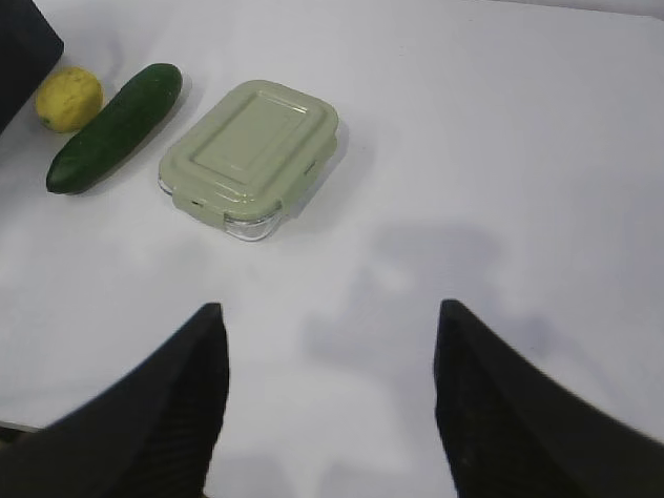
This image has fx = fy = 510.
### What's the depth of point (180, 460) in this frame? In centimetres, please. Leave out the unit.
8.5

### Could you estimate how far point (5, 80) is from the camera? In centimetres, please. Leave out the unit.
45.5

### What is the true 3D distance from point (539, 95) to point (587, 126)? In centimetres, please. Leave out the unit.
6.0

